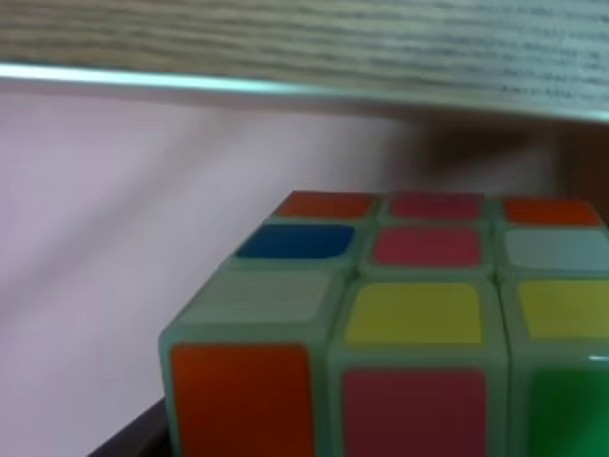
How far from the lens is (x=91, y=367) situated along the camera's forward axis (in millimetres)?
223

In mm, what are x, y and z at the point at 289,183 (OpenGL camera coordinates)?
(-4, 14, -200)

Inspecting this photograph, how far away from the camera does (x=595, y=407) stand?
63 mm

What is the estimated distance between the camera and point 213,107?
7.88 inches

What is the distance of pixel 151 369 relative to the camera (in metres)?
0.218

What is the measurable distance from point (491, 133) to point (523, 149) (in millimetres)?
10

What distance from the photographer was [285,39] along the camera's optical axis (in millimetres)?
195

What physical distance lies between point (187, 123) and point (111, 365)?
0.081 m

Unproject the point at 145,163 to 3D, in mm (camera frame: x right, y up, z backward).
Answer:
(-48, 21, -211)

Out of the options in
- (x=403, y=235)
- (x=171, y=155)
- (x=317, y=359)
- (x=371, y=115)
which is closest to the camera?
(x=317, y=359)

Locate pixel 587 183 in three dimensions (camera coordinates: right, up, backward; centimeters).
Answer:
(7.8, 1.2, -17.0)

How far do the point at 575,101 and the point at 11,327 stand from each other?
0.624ft

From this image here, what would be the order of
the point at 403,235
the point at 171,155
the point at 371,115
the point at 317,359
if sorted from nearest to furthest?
the point at 317,359
the point at 403,235
the point at 371,115
the point at 171,155

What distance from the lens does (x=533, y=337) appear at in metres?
0.066

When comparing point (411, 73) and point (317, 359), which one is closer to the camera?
point (317, 359)

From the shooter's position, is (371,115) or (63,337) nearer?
(371,115)

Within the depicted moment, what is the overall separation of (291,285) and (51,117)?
0.533 ft

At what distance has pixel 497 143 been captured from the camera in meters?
0.183

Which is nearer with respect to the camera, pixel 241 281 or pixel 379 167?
pixel 241 281

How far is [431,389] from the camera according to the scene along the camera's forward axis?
0.217 feet

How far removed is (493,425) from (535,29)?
5.62 inches

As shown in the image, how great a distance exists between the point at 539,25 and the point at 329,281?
132 mm

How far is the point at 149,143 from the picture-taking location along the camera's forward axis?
0.687 ft
